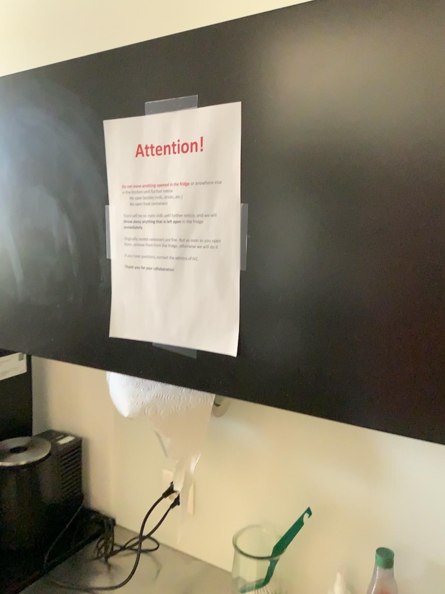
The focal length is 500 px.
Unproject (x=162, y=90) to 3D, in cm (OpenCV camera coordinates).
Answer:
(-7, -25, 62)

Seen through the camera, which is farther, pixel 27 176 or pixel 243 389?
pixel 27 176

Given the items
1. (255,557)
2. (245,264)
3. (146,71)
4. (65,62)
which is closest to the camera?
(245,264)

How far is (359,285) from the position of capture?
51 centimetres

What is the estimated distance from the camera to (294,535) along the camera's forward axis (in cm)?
98

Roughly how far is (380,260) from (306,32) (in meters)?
0.25

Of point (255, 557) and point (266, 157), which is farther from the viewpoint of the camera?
point (255, 557)

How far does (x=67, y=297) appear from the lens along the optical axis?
0.75 metres

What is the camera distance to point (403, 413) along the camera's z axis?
0.50 metres

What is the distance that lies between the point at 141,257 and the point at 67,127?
9.0 inches

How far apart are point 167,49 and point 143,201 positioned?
0.62 ft

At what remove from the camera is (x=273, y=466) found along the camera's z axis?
1007 mm

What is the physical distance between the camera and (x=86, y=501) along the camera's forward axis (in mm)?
1294

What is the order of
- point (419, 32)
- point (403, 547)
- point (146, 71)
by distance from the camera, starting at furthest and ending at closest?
1. point (403, 547)
2. point (146, 71)
3. point (419, 32)

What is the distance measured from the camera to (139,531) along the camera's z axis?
1178 millimetres

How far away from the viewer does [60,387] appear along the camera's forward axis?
134 cm

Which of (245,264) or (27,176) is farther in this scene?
(27,176)

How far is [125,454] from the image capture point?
4.06ft

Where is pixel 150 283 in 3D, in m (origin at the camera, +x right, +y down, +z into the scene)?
(-0.10, -0.01, 0.67)

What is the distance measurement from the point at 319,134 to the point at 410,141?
0.09 metres

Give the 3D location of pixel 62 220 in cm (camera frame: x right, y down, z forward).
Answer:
(-24, -10, 74)

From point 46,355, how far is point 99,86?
1.38 feet

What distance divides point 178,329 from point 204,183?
19cm
